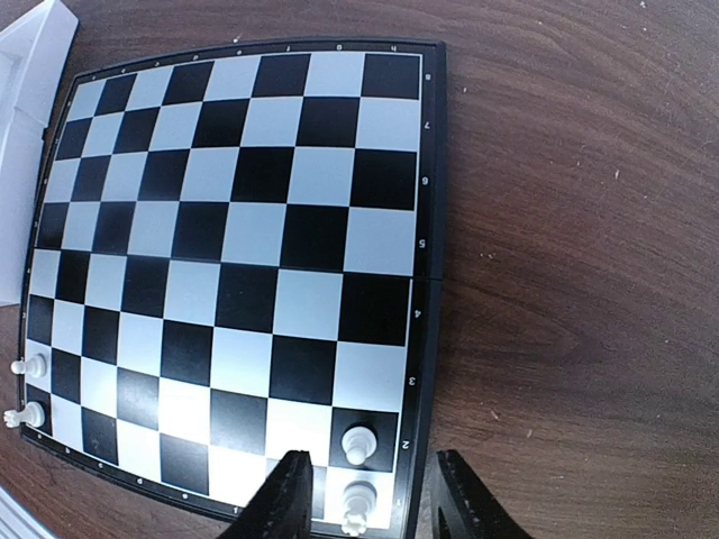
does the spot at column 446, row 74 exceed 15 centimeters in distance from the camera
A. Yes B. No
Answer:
A
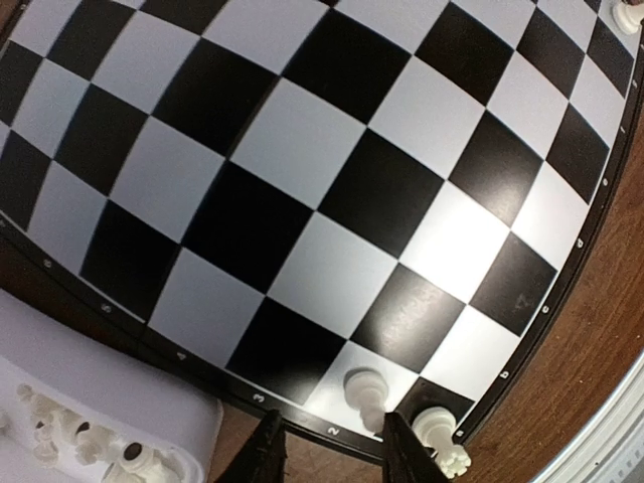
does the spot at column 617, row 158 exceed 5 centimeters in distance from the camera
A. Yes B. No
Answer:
A
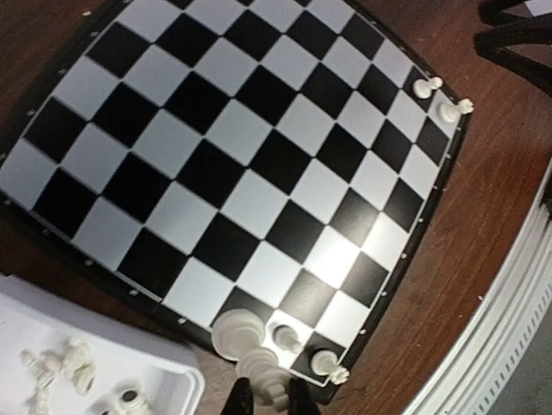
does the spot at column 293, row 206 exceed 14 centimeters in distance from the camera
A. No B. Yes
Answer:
B
